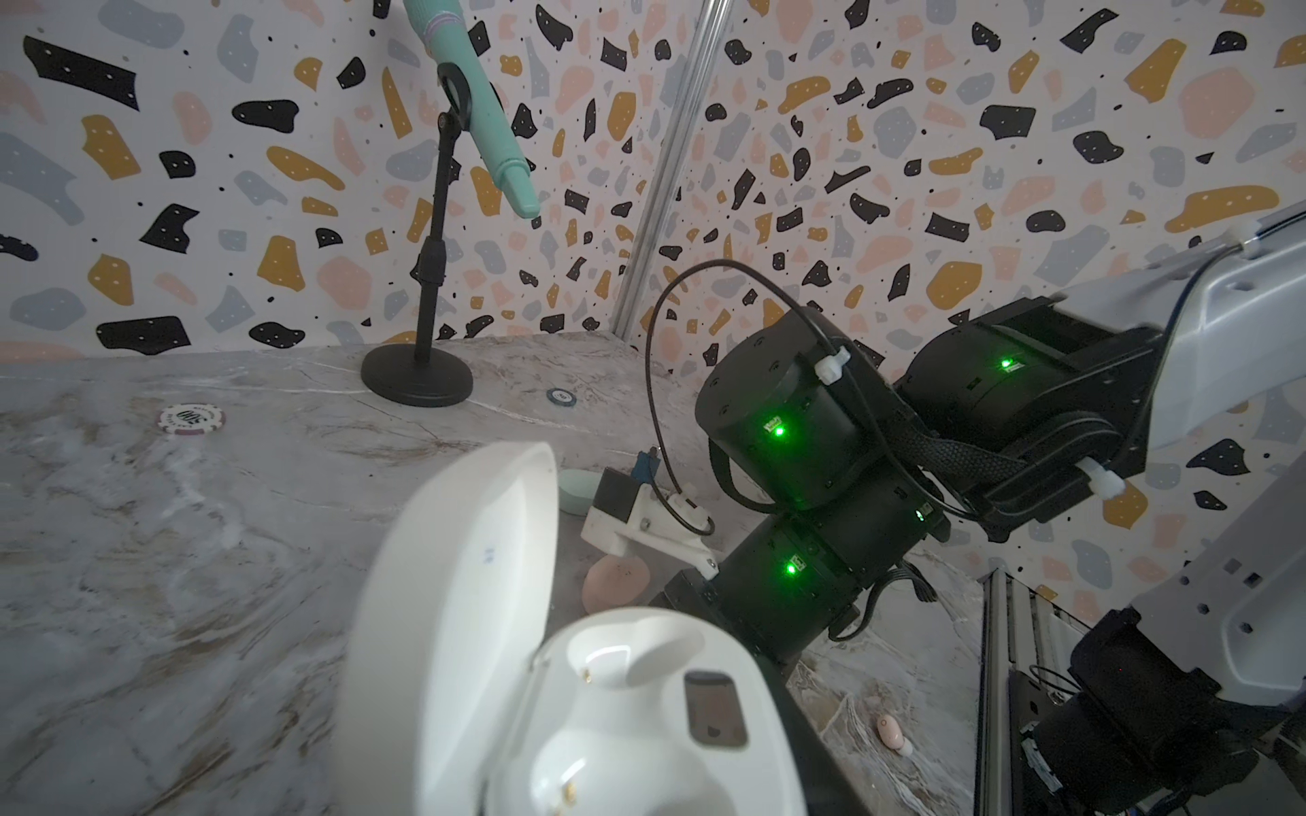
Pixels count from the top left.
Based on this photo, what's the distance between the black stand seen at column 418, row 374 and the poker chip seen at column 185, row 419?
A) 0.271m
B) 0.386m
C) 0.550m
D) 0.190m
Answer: D) 0.190m
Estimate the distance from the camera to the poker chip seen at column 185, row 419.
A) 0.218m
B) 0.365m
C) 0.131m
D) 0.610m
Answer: B) 0.365m
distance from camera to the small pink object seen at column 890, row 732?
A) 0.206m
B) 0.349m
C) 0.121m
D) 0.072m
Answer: B) 0.349m
